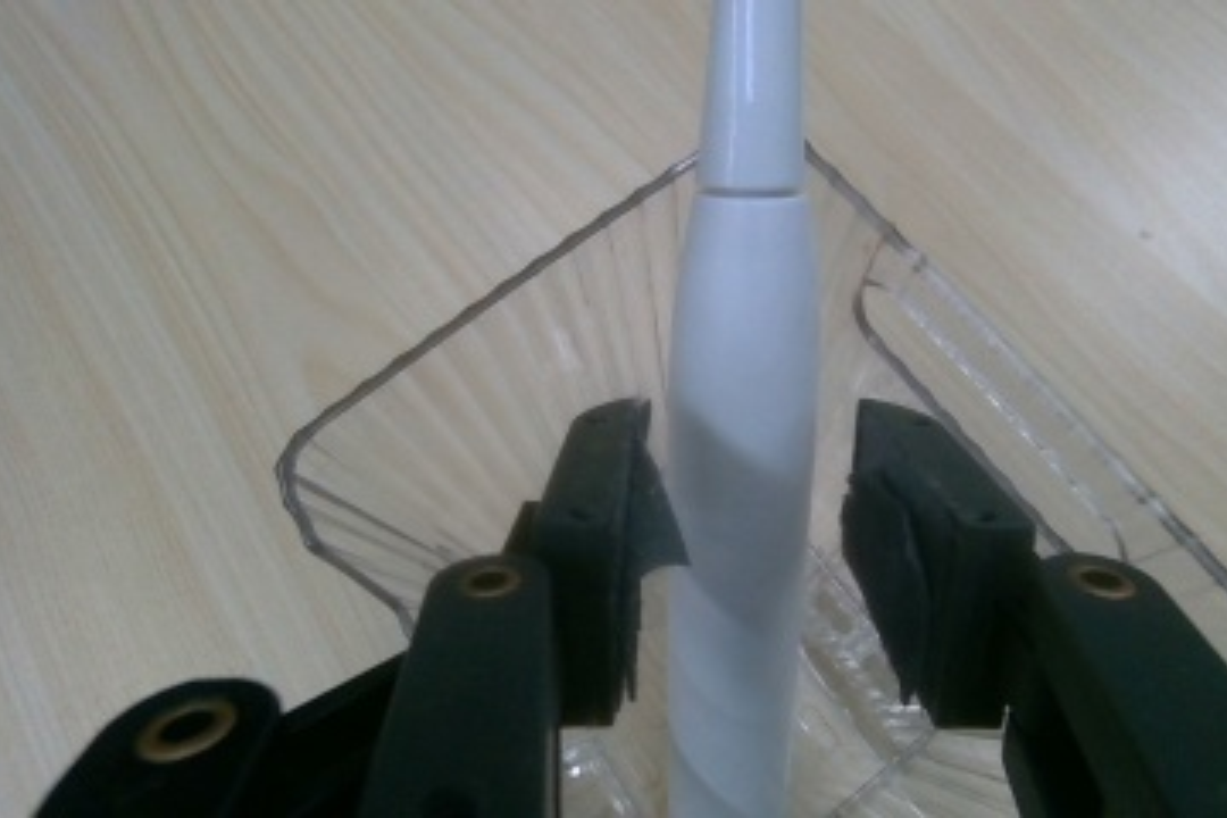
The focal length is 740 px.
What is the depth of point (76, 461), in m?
0.215
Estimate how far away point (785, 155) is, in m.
0.083
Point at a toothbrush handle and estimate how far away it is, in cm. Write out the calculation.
Pixel: (744, 393)
Opposite edges: (676, 506), (809, 506)
Size in pixels = 809 - 676 = 133 px
True size ~ 1.7 cm
Distance from the camera = focal length * true size / size in pixels = 740 * 1.7 / 133 = 9.5 cm
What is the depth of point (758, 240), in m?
0.083
